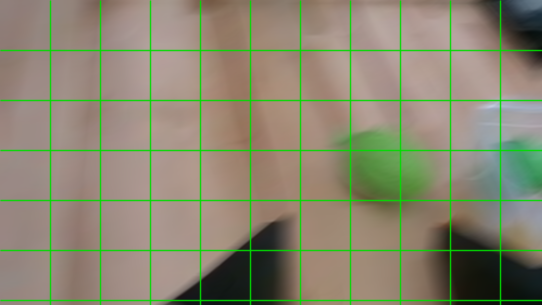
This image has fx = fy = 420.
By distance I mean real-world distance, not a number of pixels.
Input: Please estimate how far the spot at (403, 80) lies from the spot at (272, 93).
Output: 149 millimetres
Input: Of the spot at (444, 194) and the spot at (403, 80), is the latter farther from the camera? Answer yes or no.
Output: Yes
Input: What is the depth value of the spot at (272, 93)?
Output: 399 millimetres
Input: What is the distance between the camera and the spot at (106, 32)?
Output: 424 millimetres
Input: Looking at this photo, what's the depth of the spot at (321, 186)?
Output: 333 millimetres
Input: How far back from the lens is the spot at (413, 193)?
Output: 308 millimetres
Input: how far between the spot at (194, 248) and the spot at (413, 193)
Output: 164 millimetres
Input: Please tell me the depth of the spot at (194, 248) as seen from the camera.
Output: 284 millimetres
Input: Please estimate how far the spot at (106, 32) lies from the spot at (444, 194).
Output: 348 millimetres
